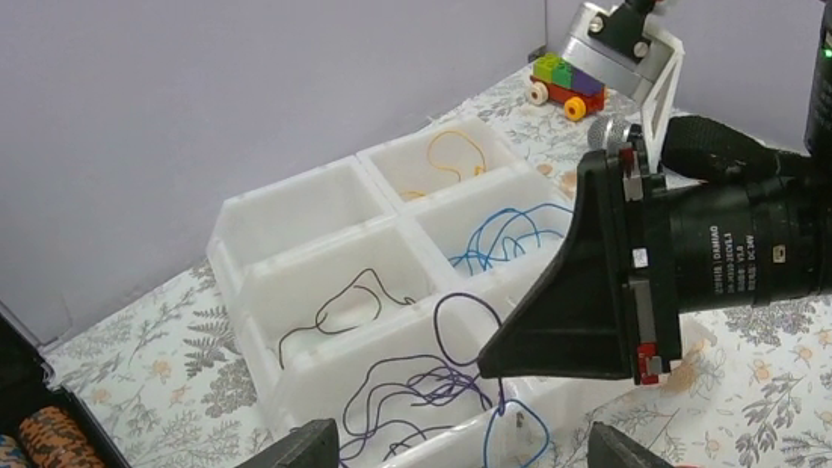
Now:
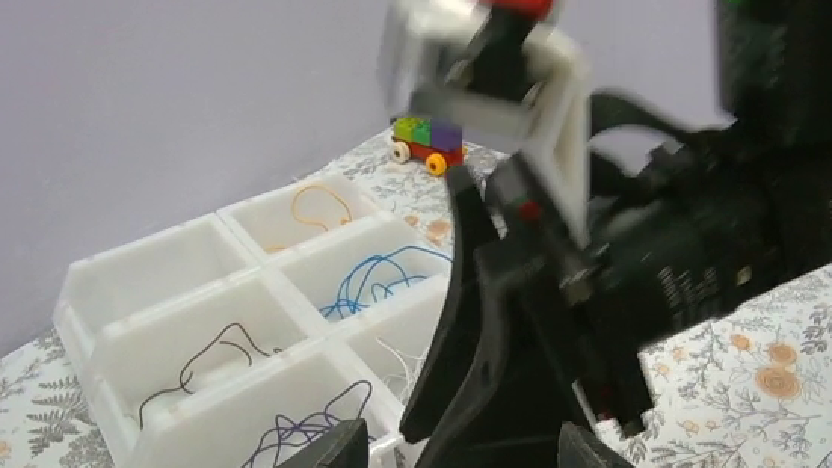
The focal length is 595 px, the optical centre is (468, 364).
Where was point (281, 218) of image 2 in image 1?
[417, 162]
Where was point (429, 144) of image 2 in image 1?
[569, 86]
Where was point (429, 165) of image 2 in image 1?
[567, 109]
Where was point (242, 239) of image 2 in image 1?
[380, 184]
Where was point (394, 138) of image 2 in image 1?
[533, 78]
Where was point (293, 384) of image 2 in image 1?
[423, 336]
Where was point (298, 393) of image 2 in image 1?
[426, 345]
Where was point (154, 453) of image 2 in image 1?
[294, 391]
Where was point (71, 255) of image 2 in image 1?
[223, 192]
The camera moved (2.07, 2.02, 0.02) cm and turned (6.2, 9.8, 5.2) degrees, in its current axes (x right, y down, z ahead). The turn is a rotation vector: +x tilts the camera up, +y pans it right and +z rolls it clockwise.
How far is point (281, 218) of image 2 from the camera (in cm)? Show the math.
Same point in image 1: (417, 162)
Lens distortion: small
Corrected for the turn = (417, 162) rotated by (-6.2, -9.8, -5.2) degrees = (300, 236)
Parallax in x = 300 − 281 = 19 px
Pixels from centre = 300 − 468 = -168 px
Depth = (focal length × move right − pixels from centre × move ahead) ÷ parallax = (595 × 2.07 − (-168) × 0.02) ÷ 19 = (1231.65 − (-3.36)) ÷ 19 = 1235.01 ÷ 19 = 65.0 cm
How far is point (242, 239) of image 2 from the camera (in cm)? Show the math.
Same point in image 1: (380, 184)
Lens distortion: small
Corrected for the turn = (380, 184) rotated by (-6.2, -9.8, -5.2) degrees = (262, 260)
Parallax in y = 260 − 239 = 21 px
Pixels from centre = 260 − 364 = -104 px
Depth = (focal length × move down − pixels from centre × move ahead) ÷ parallax = (595 × 2.02 − (-104) × 0.02) ÷ 21 = (1201.9 − (-2.08)) ÷ 21 = 1203.98 ÷ 21 = 57.3 cm
